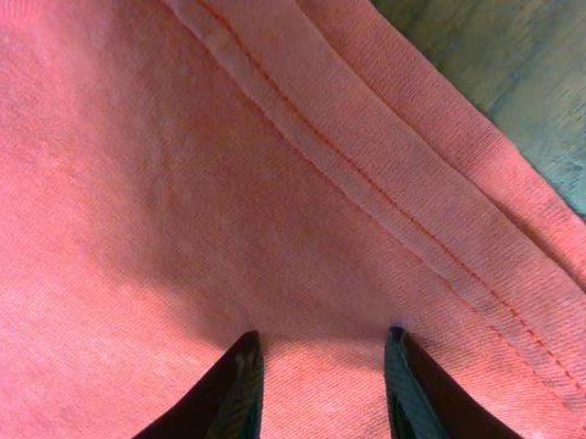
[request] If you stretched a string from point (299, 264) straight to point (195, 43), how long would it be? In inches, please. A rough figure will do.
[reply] 2
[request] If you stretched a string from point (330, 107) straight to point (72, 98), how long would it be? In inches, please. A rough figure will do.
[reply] 2
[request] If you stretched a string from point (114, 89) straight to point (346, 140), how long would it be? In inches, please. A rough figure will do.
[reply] 2
